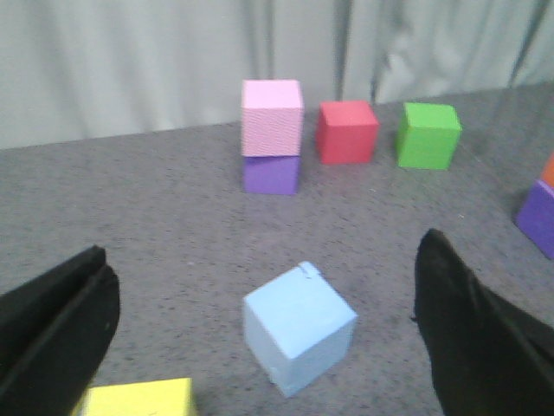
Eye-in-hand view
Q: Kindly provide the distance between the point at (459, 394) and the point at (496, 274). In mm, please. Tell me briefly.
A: ~375 mm
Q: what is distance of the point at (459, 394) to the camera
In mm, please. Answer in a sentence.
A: I'd estimate 83 mm.
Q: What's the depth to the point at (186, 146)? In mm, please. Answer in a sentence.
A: I'd say 575 mm.
